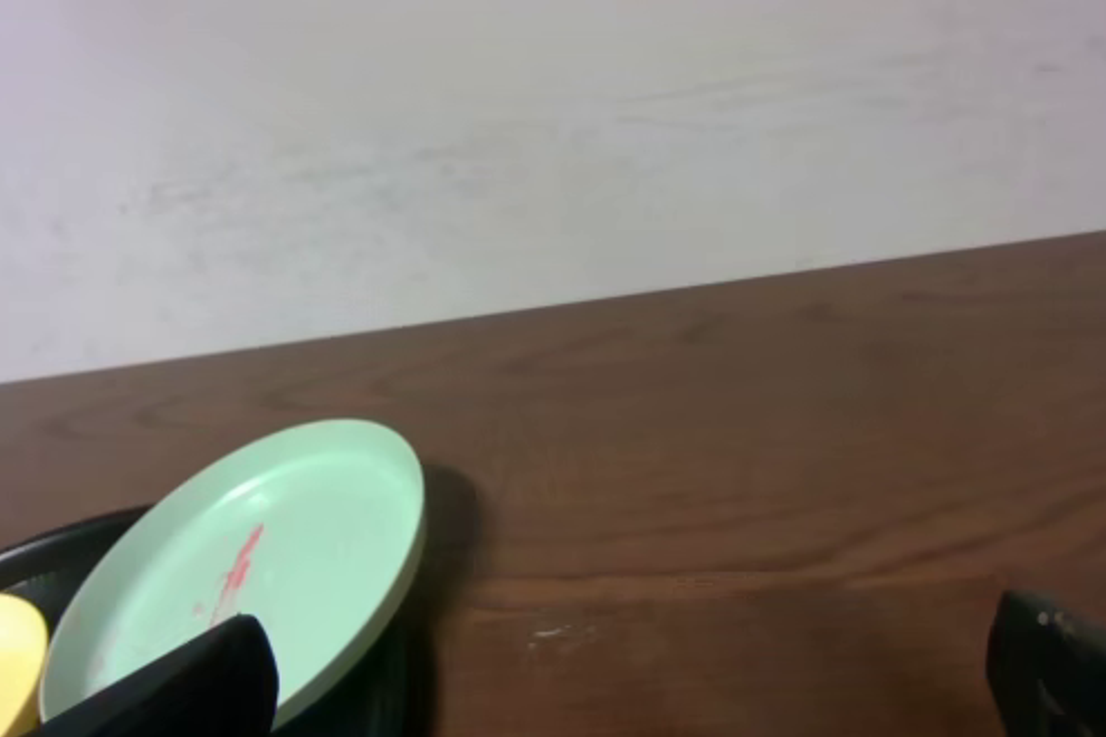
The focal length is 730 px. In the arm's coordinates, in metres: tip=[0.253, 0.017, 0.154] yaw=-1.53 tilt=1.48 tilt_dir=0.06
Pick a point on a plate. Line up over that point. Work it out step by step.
Plate: at (282, 539)
Where the gripper would land: below the image
Error right in the image ≈ -0.195 m
Error up in the image ≈ 0.218 m
Image right, in the arm's axes = (cos(yaw), sin(yaw)) = (cos(-1.53), sin(-1.53)) = (0.041, -0.999)
Image up, in the arm's axes = (-sin(yaw), cos(yaw)) = (0.999, 0.041)
Move = error right × image right + error up × image up = -0.195 × (0.041, -0.999) + 0.218 × (0.999, 0.041) = (0.210, 0.204) m
Target = tip + move = (0.253, 0.017) + (0.210, 0.204) = (0.463, 0.221) m
Length of the move = √(0.210² + 0.204²) = 0.293 m
Lined up before moving (within 0.02 m)? 0.293 ≥ 0.02, so no
